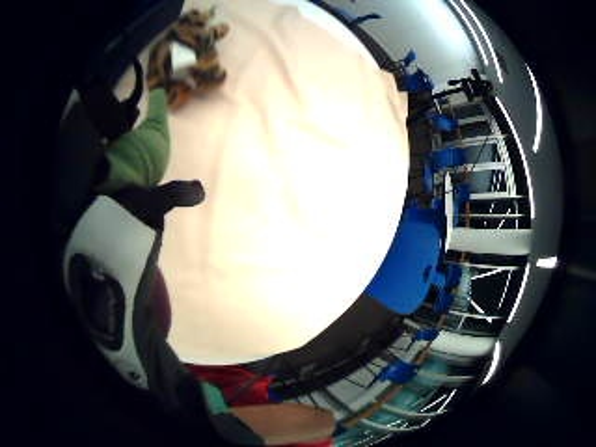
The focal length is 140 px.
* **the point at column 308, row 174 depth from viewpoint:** 206mm
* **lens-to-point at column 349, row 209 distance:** 258mm
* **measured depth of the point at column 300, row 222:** 207mm
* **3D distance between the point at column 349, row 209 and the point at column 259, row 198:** 166mm
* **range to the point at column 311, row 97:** 194mm
